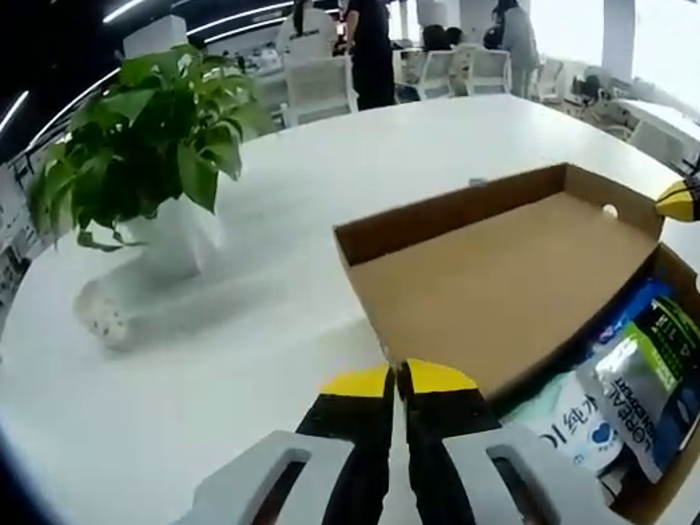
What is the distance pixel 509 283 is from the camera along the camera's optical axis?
0.185 m

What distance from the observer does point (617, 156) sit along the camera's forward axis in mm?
452

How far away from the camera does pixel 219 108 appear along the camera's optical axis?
314mm

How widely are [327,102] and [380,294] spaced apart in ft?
6.704

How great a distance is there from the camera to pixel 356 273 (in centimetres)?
23.6

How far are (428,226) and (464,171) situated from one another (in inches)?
11.50

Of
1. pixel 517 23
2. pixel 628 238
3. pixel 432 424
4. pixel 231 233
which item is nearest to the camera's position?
pixel 432 424

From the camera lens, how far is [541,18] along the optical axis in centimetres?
253.2

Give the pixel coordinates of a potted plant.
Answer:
(140,159)

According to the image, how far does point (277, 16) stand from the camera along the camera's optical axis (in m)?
4.290

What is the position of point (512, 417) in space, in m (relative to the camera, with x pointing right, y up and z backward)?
(0.099, -0.104, -0.141)

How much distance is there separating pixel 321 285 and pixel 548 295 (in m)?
0.240

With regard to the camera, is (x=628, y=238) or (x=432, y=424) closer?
(x=432, y=424)

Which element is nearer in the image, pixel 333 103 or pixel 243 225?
pixel 243 225

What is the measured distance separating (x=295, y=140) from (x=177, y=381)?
656 millimetres

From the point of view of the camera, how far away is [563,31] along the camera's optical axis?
93.72 inches

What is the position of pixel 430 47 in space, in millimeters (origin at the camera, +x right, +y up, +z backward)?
(691, 2022, -2021)

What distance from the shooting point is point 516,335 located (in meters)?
0.152
